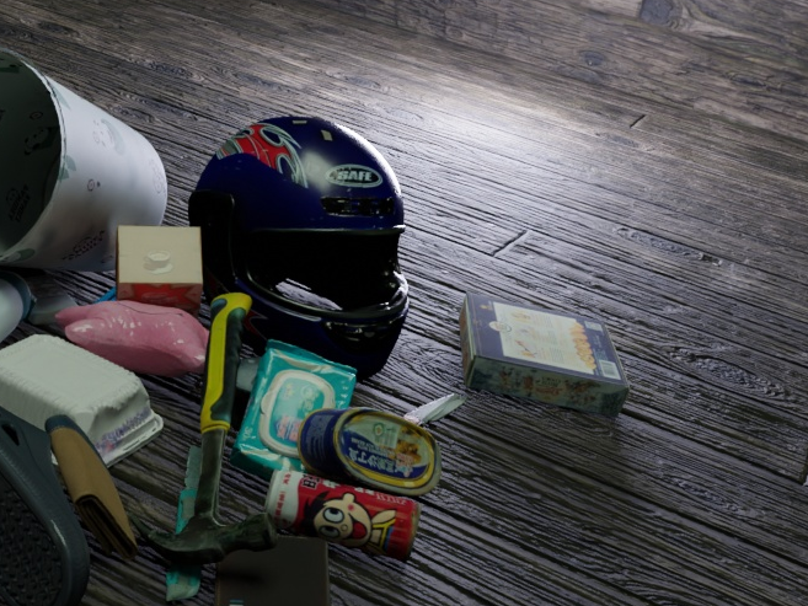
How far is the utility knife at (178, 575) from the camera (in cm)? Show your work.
Opposite edges: (189, 449), (189, 599)
True size across the line of sight: about 13.1 cm
Size in the image = 599 - 449 = 150 px
Focal length: about 1130 px
Distance from the camera = focal length * true size / size in the image = 1130 * 13.1 / 150 = 98.7 cm
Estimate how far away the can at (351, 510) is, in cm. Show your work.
Opposite edges: (266, 497), (416, 533)
True size across the line of sight: about 13.5 cm
Size in the image = sqrt((416 - 266)^2 + (533 - 497)^2) = 154 px
Distance from the camera = focal length * true size / size in the image = 1130 * 13.5 / 154 = 99.1 cm
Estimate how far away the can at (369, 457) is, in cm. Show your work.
Opposite edges: (299, 434), (441, 465)
True size across the line of sight: about 13.2 cm
Size in the image = sqrt((441 - 299)^2 + (465 - 434)^2) = 145 px
Distance from the camera = focal length * true size / size in the image = 1130 * 13.2 / 145 = 102.9 cm
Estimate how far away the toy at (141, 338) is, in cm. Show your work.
Opposite edges: (55, 323), (206, 347)
True size across the line of sight: about 16.1 cm
Size in the image = sqrt((206 - 55)^2 + (347 - 323)^2) = 153 px
Distance from the camera = focal length * true size / size in the image = 1130 * 16.1 / 153 = 118.9 cm
